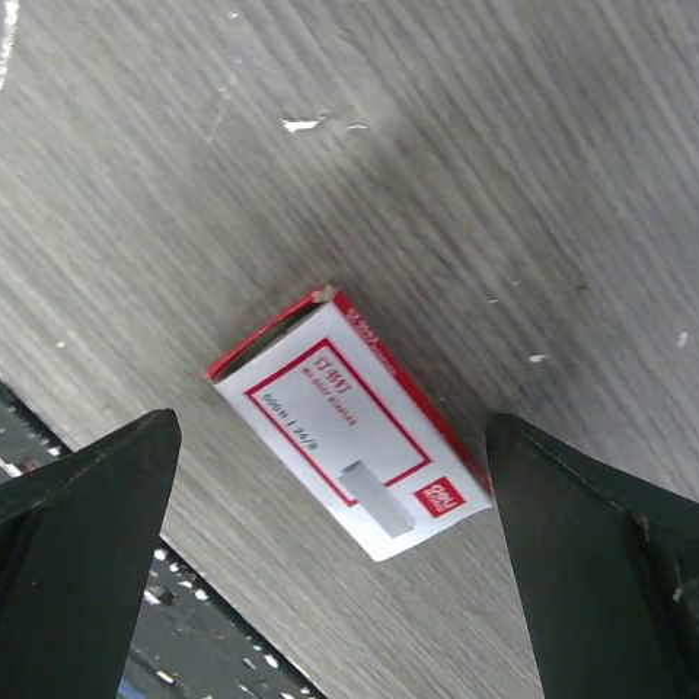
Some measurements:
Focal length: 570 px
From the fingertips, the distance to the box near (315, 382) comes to 0.6 in.
